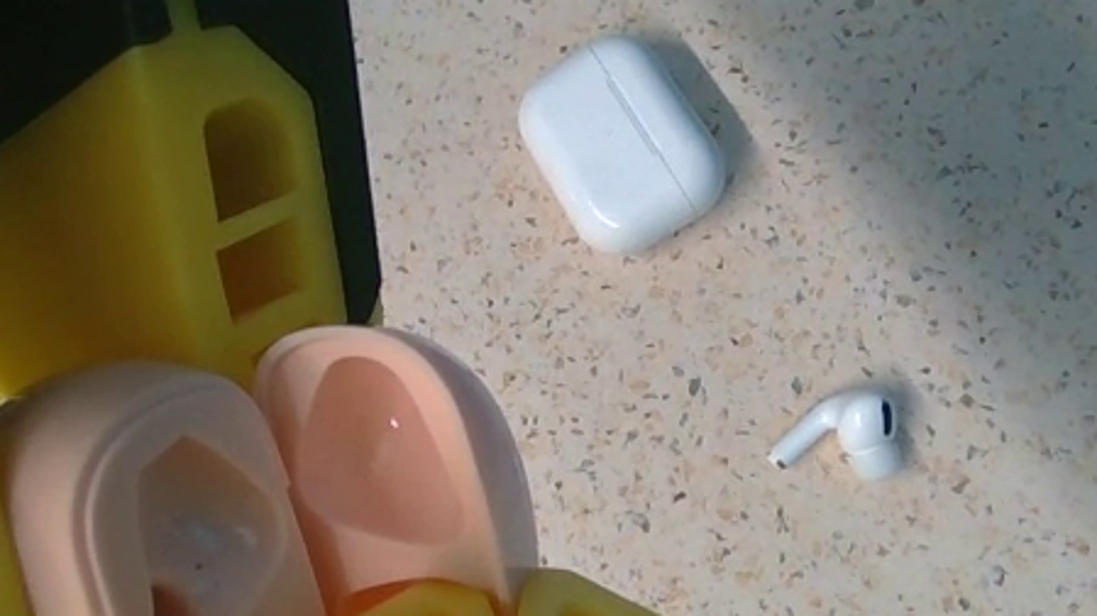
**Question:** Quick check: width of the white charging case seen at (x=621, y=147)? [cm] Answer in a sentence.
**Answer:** Measured across, the white charging case seen at (x=621, y=147) comes to 4 centimetres.

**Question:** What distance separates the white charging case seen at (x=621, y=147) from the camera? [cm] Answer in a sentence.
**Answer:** Seen from the camera, the white charging case seen at (x=621, y=147) lies at a depth of 26 centimetres.

